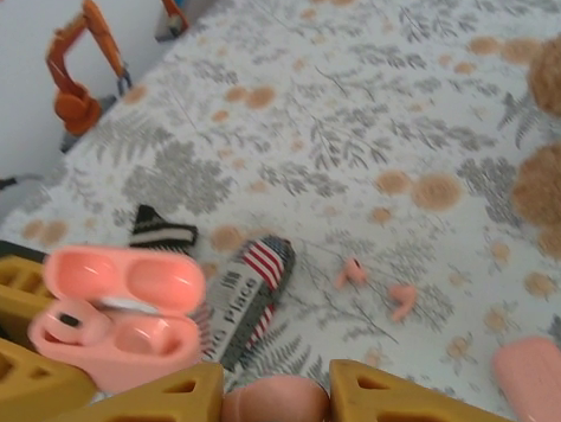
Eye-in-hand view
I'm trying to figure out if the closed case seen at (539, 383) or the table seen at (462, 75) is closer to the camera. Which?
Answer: the closed case
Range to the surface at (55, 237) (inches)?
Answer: approximately 22.3 inches
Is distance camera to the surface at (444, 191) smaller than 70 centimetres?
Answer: yep
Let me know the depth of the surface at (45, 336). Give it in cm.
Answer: approximately 16.0 centimetres
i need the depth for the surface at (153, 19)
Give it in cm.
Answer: approximately 78.0 centimetres
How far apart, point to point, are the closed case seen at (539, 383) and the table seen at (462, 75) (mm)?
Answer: approximately 324 millimetres
